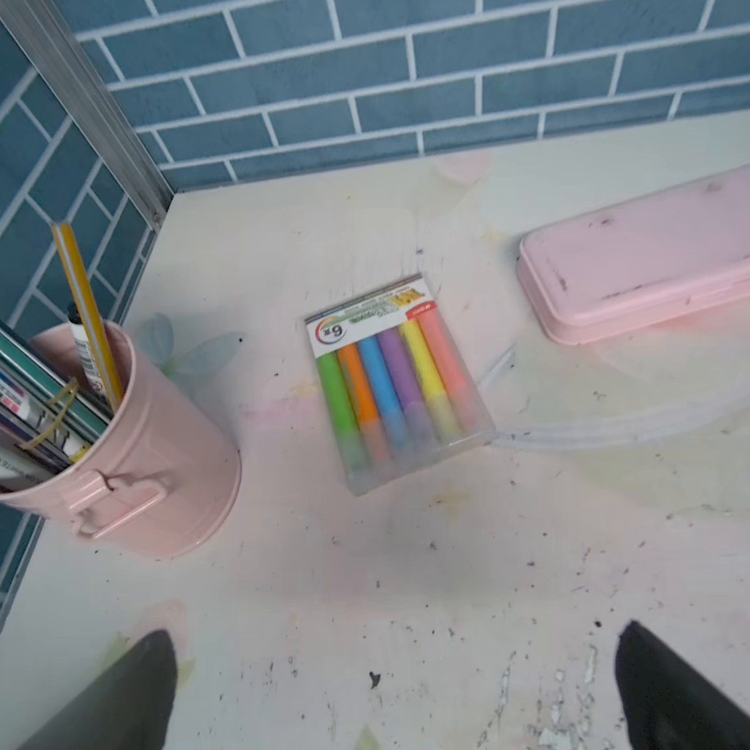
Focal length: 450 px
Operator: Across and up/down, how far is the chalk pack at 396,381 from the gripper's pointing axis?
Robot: 0.001 m right, then 0.052 m down
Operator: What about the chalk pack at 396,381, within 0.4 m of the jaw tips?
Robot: Yes
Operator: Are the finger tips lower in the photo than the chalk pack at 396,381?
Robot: Yes
